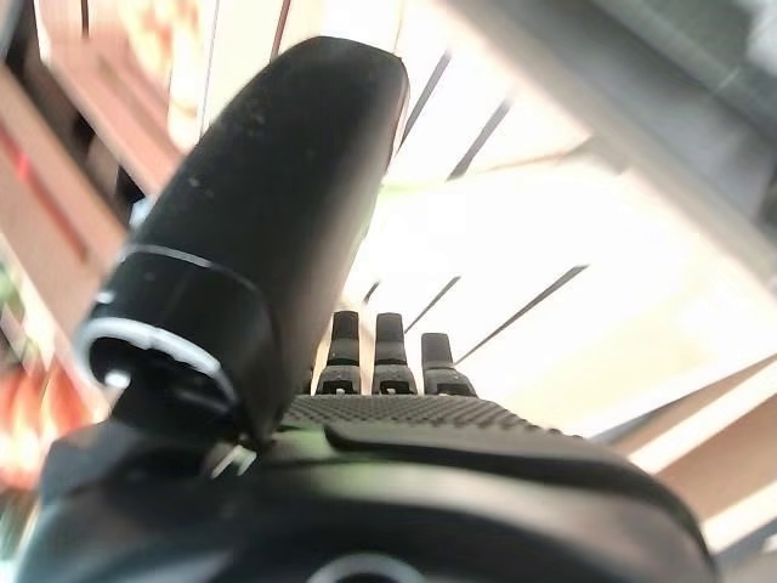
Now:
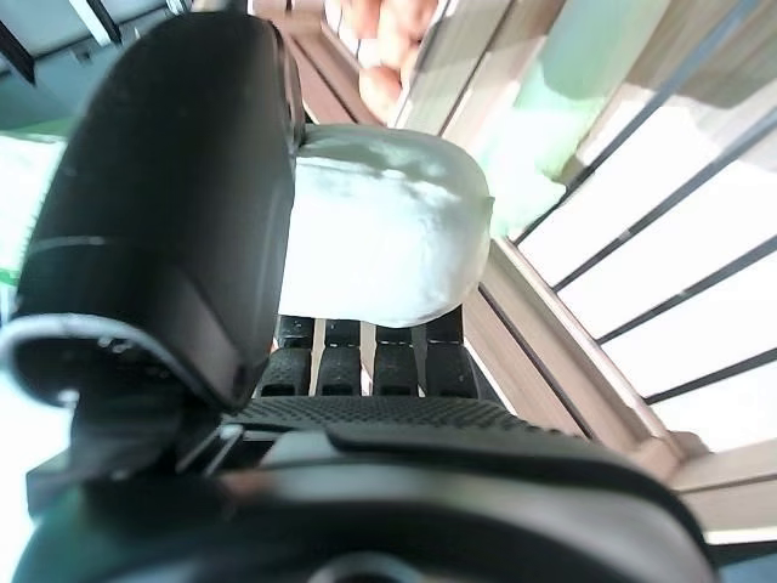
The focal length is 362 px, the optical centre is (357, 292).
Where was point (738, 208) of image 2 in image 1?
[454, 227]
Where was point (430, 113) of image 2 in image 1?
hidden
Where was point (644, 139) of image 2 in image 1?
[393, 177]
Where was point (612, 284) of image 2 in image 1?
[397, 286]
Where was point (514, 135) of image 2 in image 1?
hidden
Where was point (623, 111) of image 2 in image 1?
hidden
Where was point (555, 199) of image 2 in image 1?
hidden
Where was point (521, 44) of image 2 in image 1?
hidden
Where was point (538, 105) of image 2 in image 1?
hidden
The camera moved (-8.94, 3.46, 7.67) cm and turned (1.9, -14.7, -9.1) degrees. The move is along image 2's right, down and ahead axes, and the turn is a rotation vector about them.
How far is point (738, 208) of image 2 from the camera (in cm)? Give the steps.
Same point in image 1: (454, 227)
Lens distortion: small
Corrected for the turn = (454, 227) rotated by (-1.9, 14.7, 9.1) degrees = (572, 258)
Shift in x = 572 - 738 = -166 px
Pixels from centre = 572 - 357 = 215 px
Depth = (focal length · move right - pixels from centre · move ahead) / shift = (362 · (-8.94) - 215 · 7.67) / (-166) = (-3236.28 - 1649.05) / (-166) = -4885.33 / (-166) = 29.4 cm
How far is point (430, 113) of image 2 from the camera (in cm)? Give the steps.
Same point in image 1: hidden, so can't triangulate
Depth ≈ 40.5 cm
